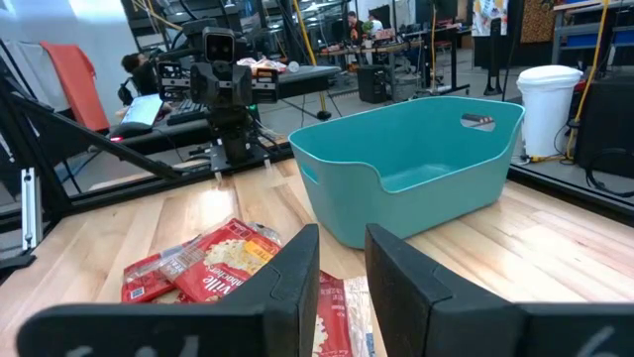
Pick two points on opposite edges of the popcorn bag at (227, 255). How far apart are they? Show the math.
Actual size ≈ 10.1 cm
Edges: (178, 289), (259, 234)
Apparent size = √((259 - 178)² + (289 - 234)²) = 98 px
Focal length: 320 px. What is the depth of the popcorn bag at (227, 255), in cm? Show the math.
Depth = focal length × actual size / apparent size = 320 × 10.1 / 98 = 33.0 cm
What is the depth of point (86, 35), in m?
4.722
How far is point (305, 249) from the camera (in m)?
0.083
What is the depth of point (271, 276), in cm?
6.8
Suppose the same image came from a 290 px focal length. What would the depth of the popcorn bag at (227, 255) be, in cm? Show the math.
Depth = focal length × actual size / apparent size = 290 × 10.1 / 98 = 29.9 cm
